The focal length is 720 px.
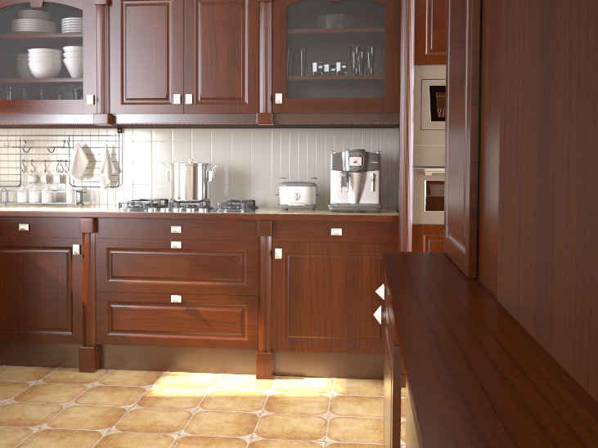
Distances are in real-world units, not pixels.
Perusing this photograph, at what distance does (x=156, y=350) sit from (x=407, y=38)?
1970 millimetres

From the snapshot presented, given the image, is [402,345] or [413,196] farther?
[413,196]

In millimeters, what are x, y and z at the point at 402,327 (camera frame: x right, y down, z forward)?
(161, 161, 1143)

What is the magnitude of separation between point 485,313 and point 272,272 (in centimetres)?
236

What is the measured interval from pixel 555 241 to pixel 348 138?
2.73 meters

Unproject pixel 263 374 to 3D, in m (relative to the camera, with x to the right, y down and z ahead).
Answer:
(-0.18, 0.73, 3.57)

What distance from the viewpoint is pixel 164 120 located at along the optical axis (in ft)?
12.1

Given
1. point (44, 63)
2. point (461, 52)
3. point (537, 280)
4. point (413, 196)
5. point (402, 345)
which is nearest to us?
point (402, 345)

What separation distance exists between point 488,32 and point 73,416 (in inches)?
92.8

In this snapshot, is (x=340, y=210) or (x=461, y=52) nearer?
(x=461, y=52)

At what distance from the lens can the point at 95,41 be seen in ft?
12.0

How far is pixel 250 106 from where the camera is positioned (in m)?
3.63

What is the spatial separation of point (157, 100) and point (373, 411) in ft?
6.09

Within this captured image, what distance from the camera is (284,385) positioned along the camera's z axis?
3477 millimetres

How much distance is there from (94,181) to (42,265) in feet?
2.35

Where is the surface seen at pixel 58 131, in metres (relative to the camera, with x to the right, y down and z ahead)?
(-1.41, -0.55, 4.20)

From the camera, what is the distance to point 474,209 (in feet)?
5.27

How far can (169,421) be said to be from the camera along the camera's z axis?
2.98 meters

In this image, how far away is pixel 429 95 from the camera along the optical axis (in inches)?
135

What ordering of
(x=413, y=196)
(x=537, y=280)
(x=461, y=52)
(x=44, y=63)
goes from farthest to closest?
(x=44, y=63) → (x=413, y=196) → (x=461, y=52) → (x=537, y=280)

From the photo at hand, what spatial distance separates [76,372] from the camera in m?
3.65

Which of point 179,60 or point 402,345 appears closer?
point 402,345

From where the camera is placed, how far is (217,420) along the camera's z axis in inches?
118
